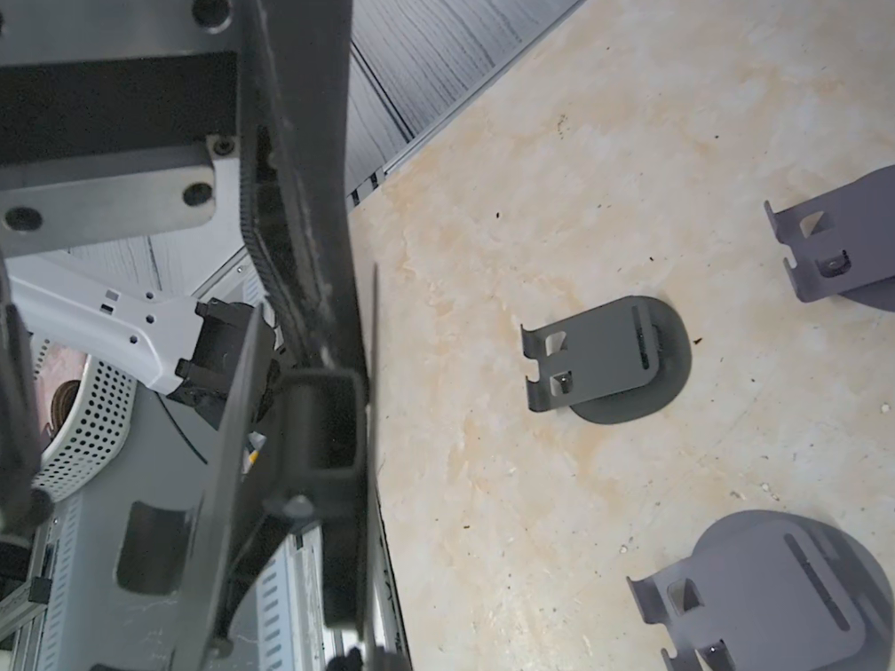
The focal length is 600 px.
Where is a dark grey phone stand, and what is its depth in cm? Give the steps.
Position in the image: (611, 355)
Edges: (527, 388), (688, 340)
Size in pixels = √((688 - 527)² + (388 - 340)²) = 168 px
Actual size ≈ 10.1 cm
Depth = focal length · actual size / size in pixels = 600 · 10.1 / 168 = 36.1 cm
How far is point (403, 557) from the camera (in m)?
0.43
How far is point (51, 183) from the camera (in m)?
0.12
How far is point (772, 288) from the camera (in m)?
0.34
